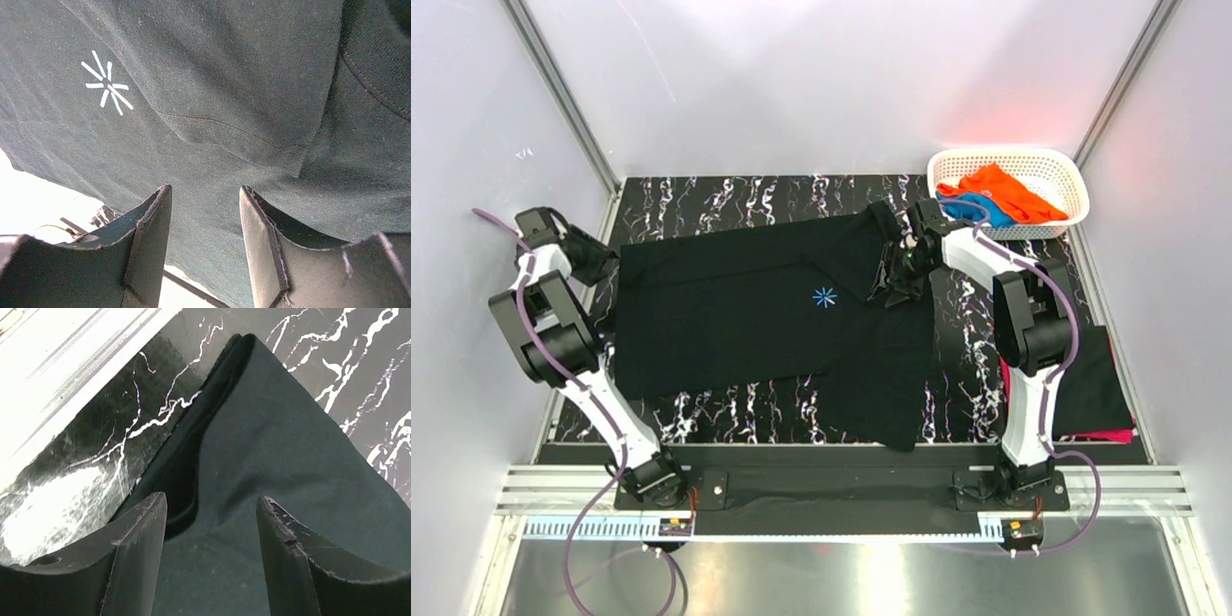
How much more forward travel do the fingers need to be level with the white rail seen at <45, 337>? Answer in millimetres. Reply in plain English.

Looks like 55 millimeters.

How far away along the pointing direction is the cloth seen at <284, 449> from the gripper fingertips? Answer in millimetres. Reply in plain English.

74 millimeters.

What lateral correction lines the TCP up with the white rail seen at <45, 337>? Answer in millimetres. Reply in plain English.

Roughly 77 millimeters left.

